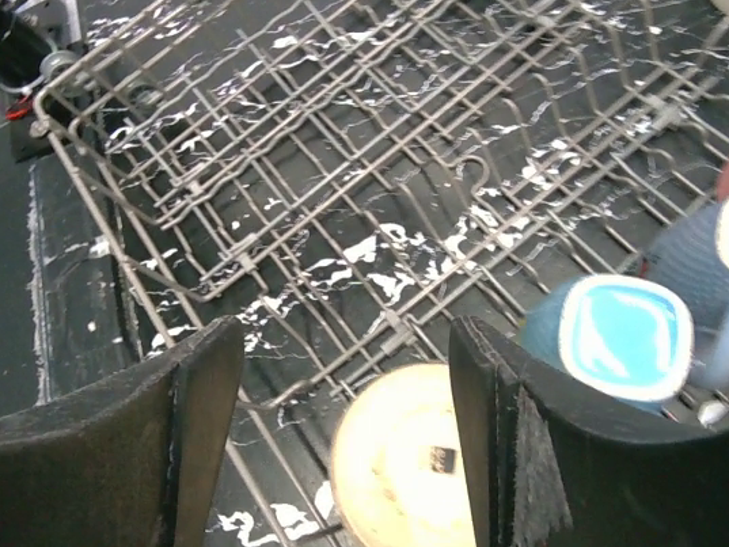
In the real scene, the spot at [16, 99] and the spot at [500, 373] are separated by 585 millimetres, point to point.
Comparing how far the spot at [426, 413] and the spot at [500, 373] are from the camera, the farther is the spot at [426, 413].
The camera is separated from the spot at [626, 35] by 388 millimetres.
The camera sees the spot at [680, 288] at a depth of 262 millimetres.
In this image, the depth of the spot at [16, 99] is roughly 520 millimetres.
Looking through the camera, the spot at [364, 59] is about 433 millimetres away.
From the viewpoint of this photo, the spot at [204, 365] is 121 millimetres away.
